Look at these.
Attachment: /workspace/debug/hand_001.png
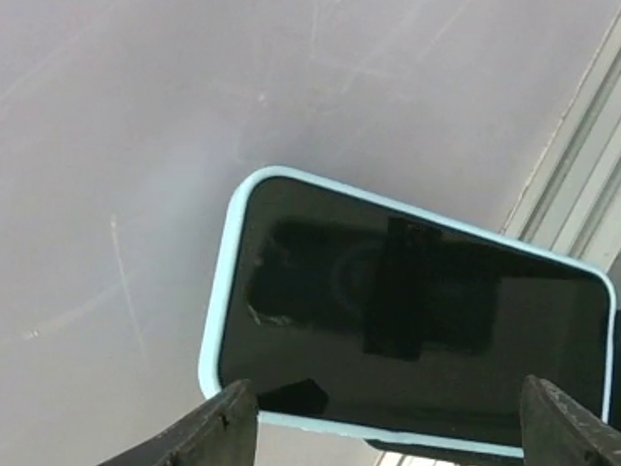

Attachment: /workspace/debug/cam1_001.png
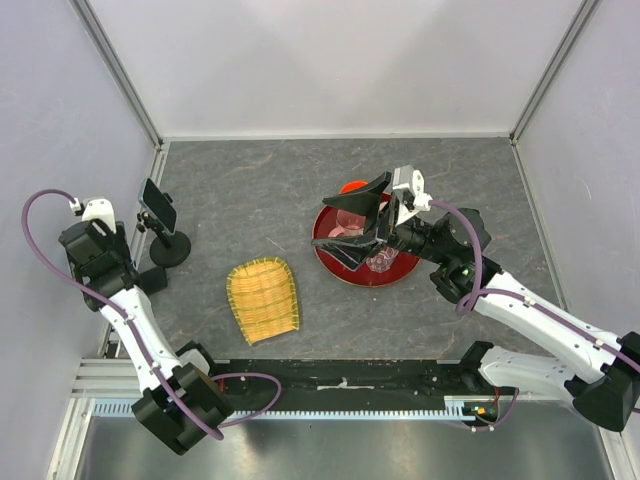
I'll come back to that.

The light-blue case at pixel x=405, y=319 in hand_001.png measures 8 centimeters across.
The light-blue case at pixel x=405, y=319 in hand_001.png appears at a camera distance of 22 centimeters.
